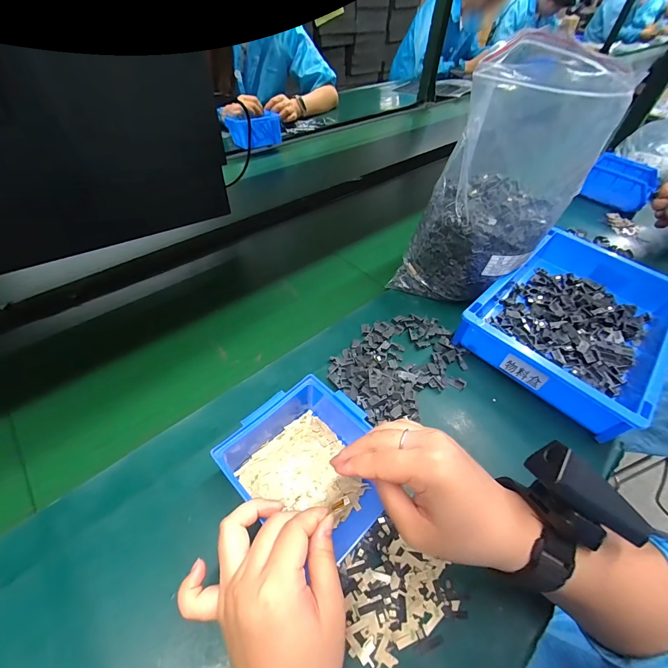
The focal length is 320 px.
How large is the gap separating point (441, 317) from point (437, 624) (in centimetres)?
35.4

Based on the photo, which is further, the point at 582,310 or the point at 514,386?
the point at 582,310

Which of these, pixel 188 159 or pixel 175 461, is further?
pixel 188 159

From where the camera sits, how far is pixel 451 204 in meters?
0.417

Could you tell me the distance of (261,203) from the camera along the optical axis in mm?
1227

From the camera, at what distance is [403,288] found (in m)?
0.526

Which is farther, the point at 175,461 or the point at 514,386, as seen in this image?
the point at 514,386

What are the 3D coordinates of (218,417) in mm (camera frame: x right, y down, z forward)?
(-129, 94, 365)

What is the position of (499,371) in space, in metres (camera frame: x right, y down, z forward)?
(0.217, 0.050, 0.427)

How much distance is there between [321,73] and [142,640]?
4.824 feet

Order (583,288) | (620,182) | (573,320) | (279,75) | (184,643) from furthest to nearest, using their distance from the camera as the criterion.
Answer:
(279,75)
(620,182)
(583,288)
(573,320)
(184,643)

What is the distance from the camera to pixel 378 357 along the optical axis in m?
0.428

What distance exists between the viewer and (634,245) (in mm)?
678

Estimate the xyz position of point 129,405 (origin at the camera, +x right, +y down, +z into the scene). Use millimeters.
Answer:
(-254, 88, 402)

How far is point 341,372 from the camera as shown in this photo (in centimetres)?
40.7

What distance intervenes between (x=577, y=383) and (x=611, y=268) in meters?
0.304

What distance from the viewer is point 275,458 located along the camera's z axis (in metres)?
0.331

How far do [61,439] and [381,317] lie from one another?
0.419 m

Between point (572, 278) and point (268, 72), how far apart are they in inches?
47.83

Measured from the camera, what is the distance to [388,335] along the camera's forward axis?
0.454 meters

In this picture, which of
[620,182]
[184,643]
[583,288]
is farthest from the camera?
[620,182]

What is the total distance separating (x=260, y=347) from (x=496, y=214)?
36.3 centimetres

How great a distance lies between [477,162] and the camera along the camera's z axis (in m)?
0.512
